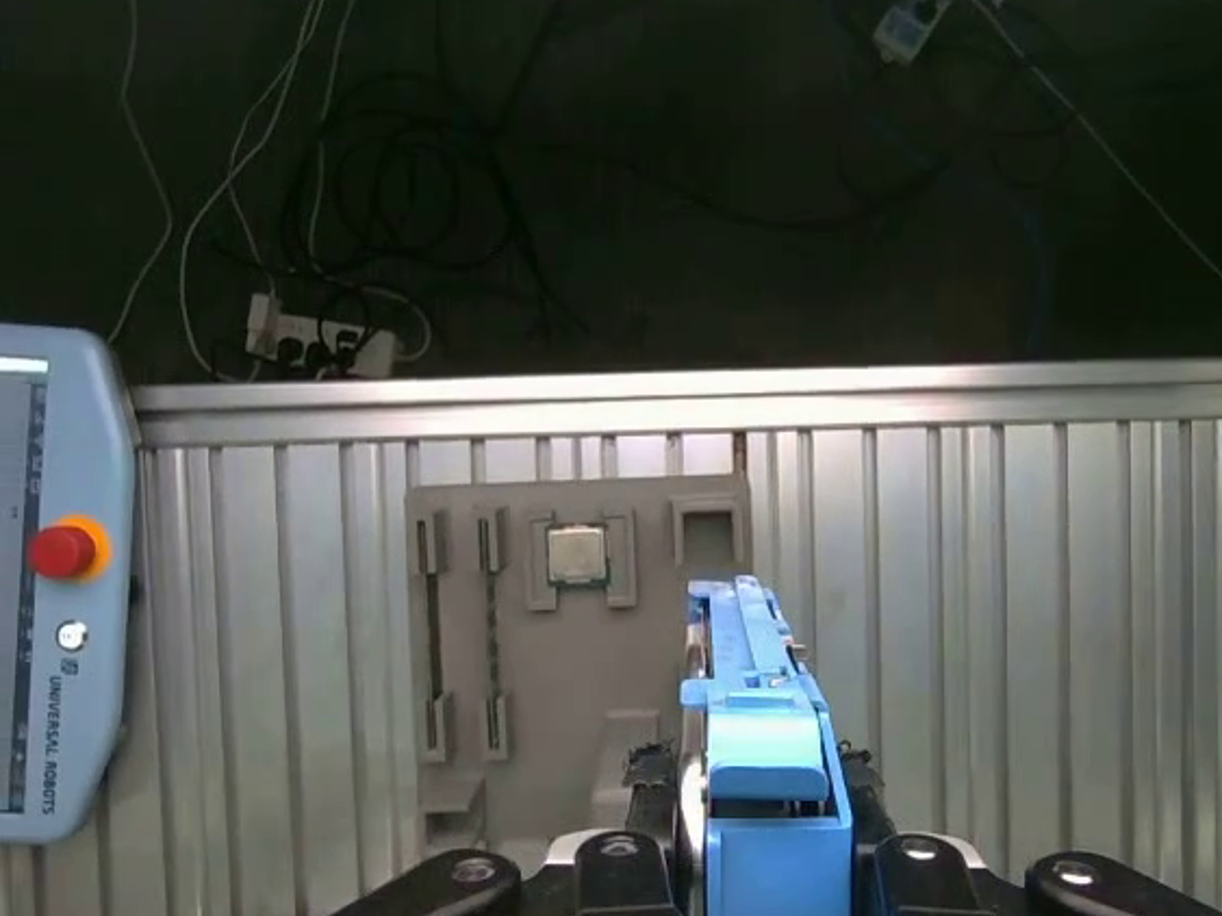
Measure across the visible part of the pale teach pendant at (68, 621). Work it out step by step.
Actual size ≈ 28.8 cm
Edge pixels: (68, 328), (68, 834)
Size in pixels = 834 − 328 = 506 px
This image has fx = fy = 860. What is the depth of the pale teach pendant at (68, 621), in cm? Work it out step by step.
Distance from the camera = focal length × actual size / size in pixels = 860 × 28.8 / 506 = 48.9 cm
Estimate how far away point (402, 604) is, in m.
0.520
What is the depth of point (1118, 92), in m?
1.342
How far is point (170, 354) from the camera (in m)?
1.328
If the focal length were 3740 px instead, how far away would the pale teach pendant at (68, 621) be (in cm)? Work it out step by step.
Distance from the camera = focal length × actual size / size in pixels = 3740 × 28.8 / 506 = 212.9 cm
